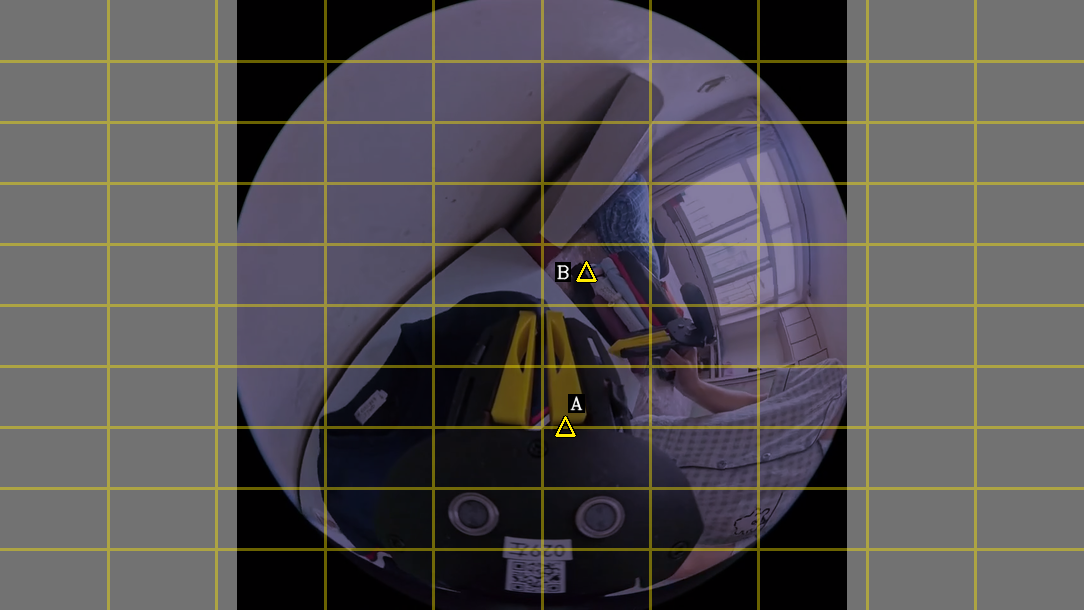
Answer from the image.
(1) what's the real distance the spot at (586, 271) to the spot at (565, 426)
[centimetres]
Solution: approx 58.1 centimetres
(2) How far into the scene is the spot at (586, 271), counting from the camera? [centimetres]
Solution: 59.6 centimetres, roughly.
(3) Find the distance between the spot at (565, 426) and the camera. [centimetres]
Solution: Somewhere near 6.0 centimetres.
